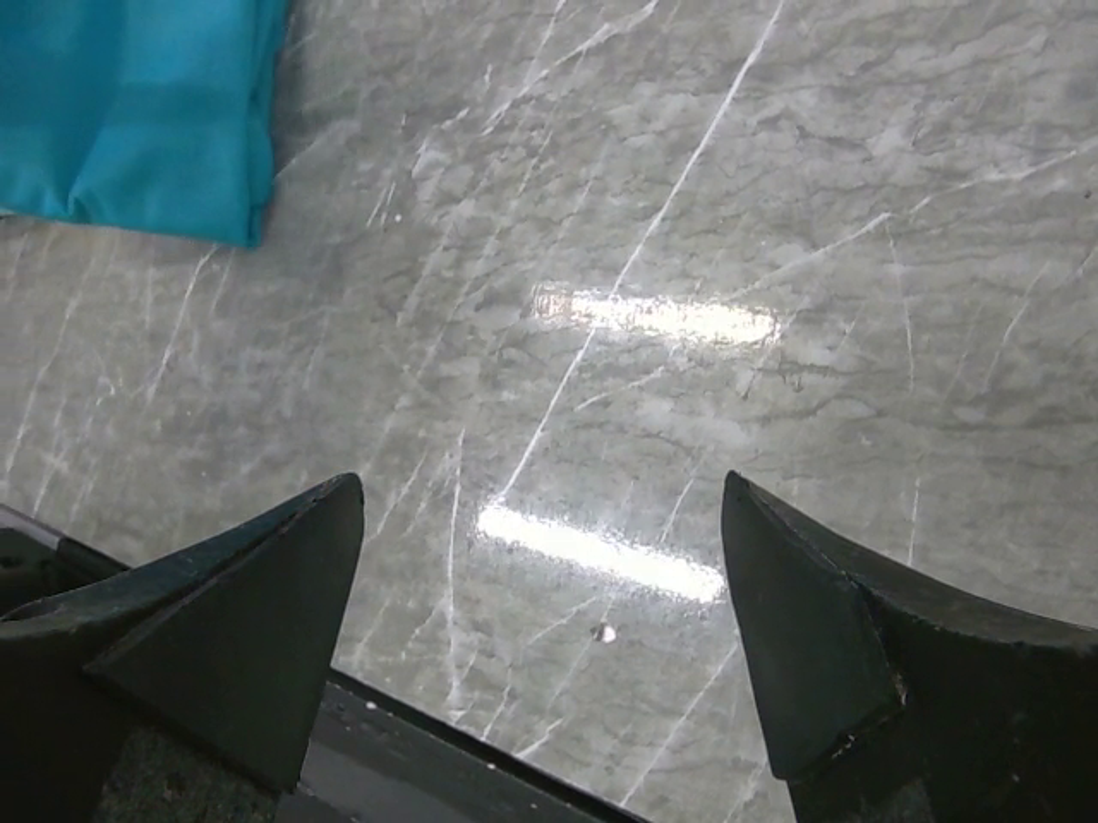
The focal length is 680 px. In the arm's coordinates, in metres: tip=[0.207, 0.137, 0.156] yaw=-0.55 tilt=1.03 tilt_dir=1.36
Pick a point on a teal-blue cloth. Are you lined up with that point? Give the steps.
Teal-blue cloth: at (134, 102)
Spot straight below the gripper: (728, 473)
Error right in the image ≈ -0.346 m
Error up in the image ≈ 0.222 m
Image right, in the arm's axes = (cos(yaw), sin(yaw)) = (cos(-0.55), sin(-0.55)) = (0.853, -0.523)
Image up, in the arm's axes = (-sin(yaw), cos(yaw)) = (0.523, 0.853)
Move = error right · image right + error up · image up = -0.346 · (0.853, -0.523) + 0.222 · (0.523, 0.853) = (-0.179, 0.370) m
New position = tip + move = (0.207, 0.137) + (-0.179, 0.370) = (0.028, 0.507) m
Length of the move = √((-0.179)² + 0.370²) = 0.411 m
Lined up (within 0.02 m)? 0.411 ≥ 0.02, so no
